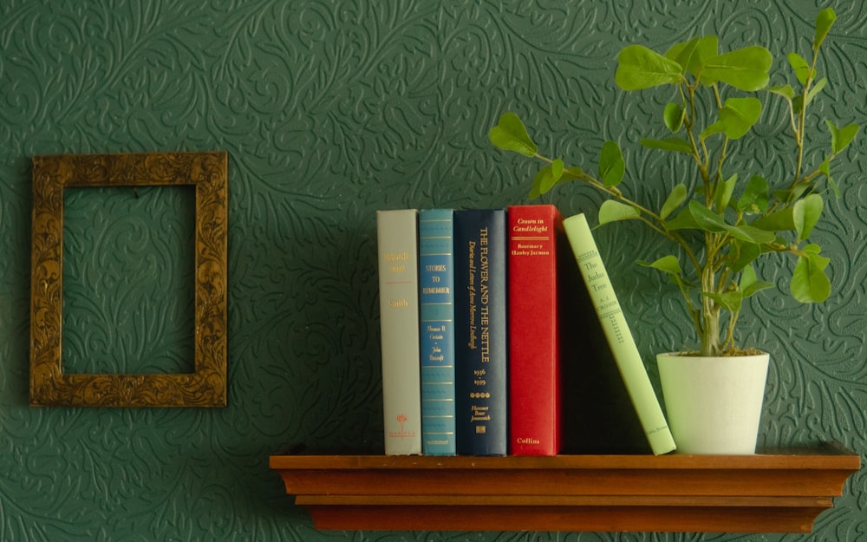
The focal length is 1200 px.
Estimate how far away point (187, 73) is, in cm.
123.8
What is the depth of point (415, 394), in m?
1.069
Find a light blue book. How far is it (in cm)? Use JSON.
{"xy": [436, 330], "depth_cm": 106.7}
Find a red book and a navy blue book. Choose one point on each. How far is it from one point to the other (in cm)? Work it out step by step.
Red book: at (534, 329), depth ≈ 106.3 cm
Navy blue book: at (480, 330), depth ≈ 106.5 cm
Offset in the image plane ≈ 4.8 cm
Depth offset = 106.5 − 106.3 = 0.2 cm
Distance = √(offset in the image plane² + depth offset²) = √(4.8² + 0.2²) = 4.8 cm
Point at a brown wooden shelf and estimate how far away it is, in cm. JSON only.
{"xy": [569, 490], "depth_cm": 108.6}
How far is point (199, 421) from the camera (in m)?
1.216
